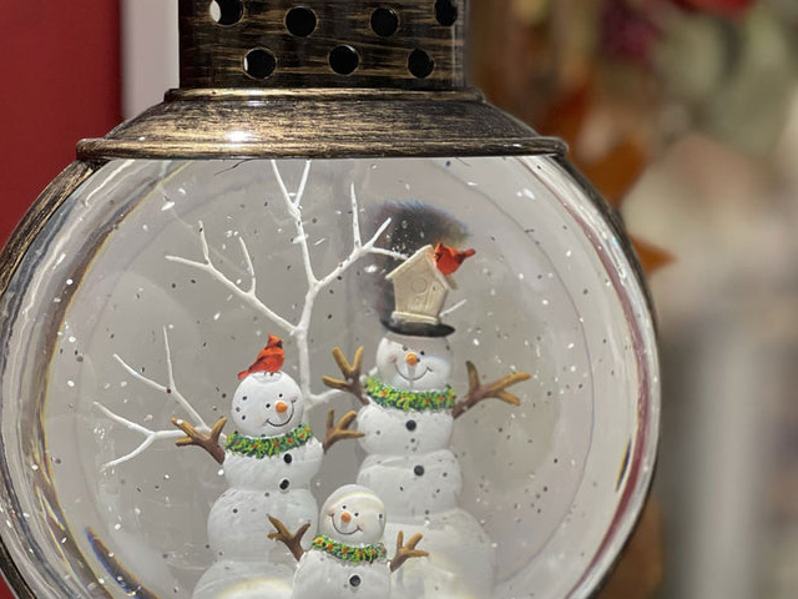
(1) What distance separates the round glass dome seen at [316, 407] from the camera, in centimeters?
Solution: 67.1 cm
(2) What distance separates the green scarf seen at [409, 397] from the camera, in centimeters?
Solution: 66.7 cm
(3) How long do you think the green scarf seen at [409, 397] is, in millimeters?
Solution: 22 mm
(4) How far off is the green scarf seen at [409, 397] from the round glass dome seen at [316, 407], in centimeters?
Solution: 2.3 cm
